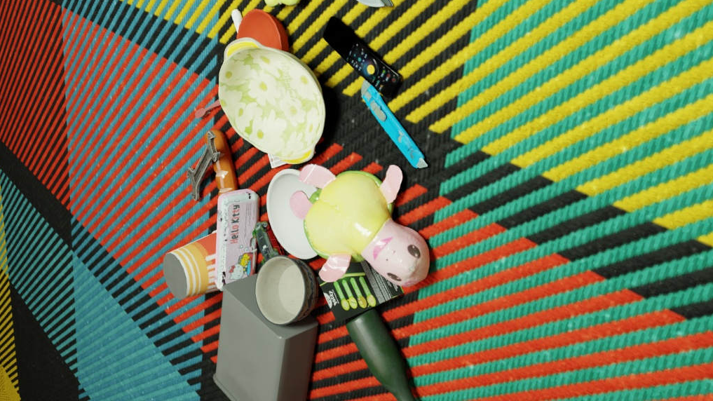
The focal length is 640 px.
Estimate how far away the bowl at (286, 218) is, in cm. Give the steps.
Opposite edges: (294, 168), (294, 256)
True size: about 14.5 cm
Apparent size = 256 - 168 = 88 px
Depth = focal length * true size / apparent size = 640 * 14.5 / 88 = 105.5 cm
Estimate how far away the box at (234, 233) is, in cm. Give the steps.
Opposite edges: (238, 189), (234, 281)
True size: about 17.1 cm
Apparent size = sqrt((238 - 234)^2 + (281 - 189)^2) = 92 px
Depth = focal length * true size / apparent size = 640 * 17.1 / 92 = 119.0 cm
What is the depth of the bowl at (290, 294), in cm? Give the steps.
Opposite edges: (283, 255), (283, 325)
True size: about 11.9 cm
Apparent size = 325 - 255 = 70 px
Depth = focal length * true size / apparent size = 640 * 11.9 / 70 = 108.8 cm
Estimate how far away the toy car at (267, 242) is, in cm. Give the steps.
Opposite edges: (257, 222), (271, 258)
True size: about 6.9 cm
Apparent size = sqrt((271 - 257)^2 + (258 - 222)^2) = 39 px
Depth = focal length * true size / apparent size = 640 * 6.9 / 39 = 113.2 cm
